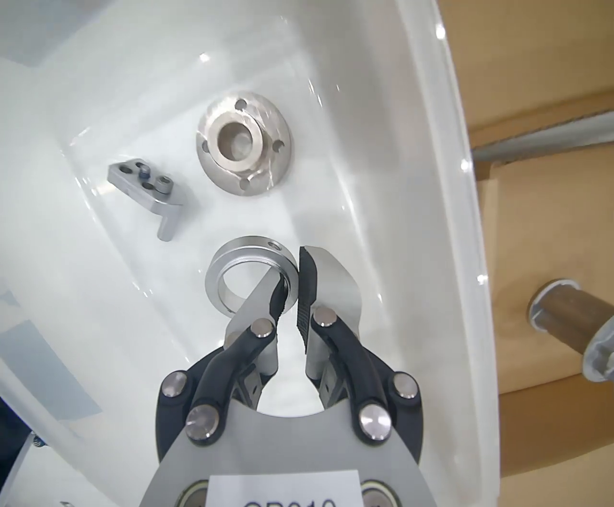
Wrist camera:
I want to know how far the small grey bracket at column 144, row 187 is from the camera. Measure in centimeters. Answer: Roughly 13.7 centimeters.
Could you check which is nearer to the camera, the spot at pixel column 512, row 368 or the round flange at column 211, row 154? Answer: The round flange at column 211, row 154.
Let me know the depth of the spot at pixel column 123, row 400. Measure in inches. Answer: Roughly 8.5 inches.
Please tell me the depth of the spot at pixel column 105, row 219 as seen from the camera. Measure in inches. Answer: Roughly 6.5 inches.
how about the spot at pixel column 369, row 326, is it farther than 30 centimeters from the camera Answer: Nope.
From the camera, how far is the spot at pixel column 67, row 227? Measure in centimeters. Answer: Roughly 16.7 centimeters.
